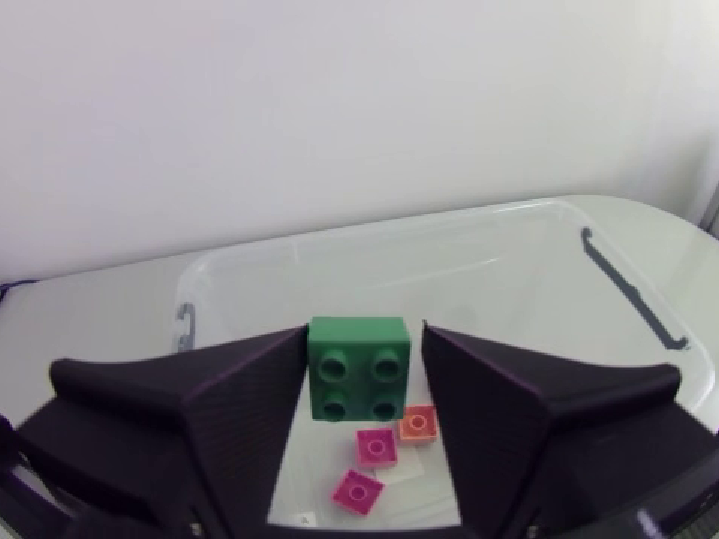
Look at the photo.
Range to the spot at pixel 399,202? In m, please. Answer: ~0.514 meters
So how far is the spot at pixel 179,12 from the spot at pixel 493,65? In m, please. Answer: ~0.415 meters
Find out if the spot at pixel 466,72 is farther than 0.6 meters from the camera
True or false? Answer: false
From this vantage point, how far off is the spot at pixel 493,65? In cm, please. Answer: ~38.7 centimeters
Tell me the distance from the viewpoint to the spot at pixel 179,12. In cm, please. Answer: ~25.6 centimeters
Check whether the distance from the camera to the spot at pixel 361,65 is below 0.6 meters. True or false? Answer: true
